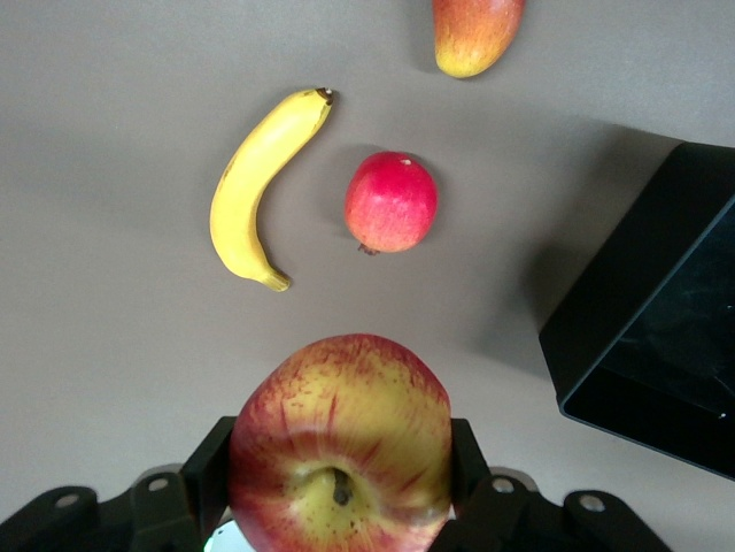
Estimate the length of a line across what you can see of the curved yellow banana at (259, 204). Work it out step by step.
Physical size ≈ 16.5 cm
Opposite edges: (243, 277), (284, 99)
Size in the image = √((284 − 243)² + (277 − 99)²) = 183 px
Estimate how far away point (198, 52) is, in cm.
35.7
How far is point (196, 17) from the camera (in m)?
0.346
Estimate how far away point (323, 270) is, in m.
0.442
